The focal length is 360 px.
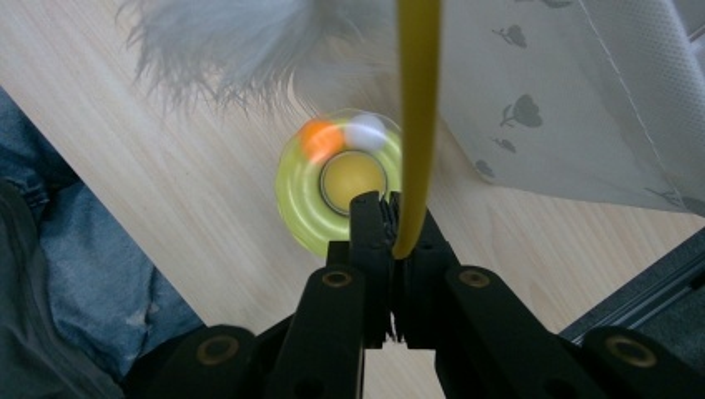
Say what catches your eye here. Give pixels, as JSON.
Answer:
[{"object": "yellow wand", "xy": [416, 117]}]

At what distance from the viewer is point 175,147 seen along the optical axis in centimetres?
28.8

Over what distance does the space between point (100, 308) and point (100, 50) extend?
218 millimetres

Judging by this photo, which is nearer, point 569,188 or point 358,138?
point 358,138

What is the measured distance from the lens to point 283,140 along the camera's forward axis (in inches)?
11.62

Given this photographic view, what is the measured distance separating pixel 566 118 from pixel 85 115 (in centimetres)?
32.9

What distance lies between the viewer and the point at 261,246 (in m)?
0.30

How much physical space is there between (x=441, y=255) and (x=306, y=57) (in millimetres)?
244

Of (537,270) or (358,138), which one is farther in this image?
(537,270)

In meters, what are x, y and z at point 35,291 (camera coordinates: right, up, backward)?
(-0.262, -0.076, -0.298)

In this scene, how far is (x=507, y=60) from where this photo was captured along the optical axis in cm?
17.8

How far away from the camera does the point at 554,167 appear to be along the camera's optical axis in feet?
0.67

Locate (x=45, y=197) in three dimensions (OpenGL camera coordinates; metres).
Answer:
(-0.276, 0.003, -0.324)

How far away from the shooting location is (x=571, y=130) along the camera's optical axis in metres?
0.17

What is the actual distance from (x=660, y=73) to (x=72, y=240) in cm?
40.8

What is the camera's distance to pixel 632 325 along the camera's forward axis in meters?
1.07

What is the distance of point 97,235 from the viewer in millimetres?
323

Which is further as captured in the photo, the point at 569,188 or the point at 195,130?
the point at 195,130
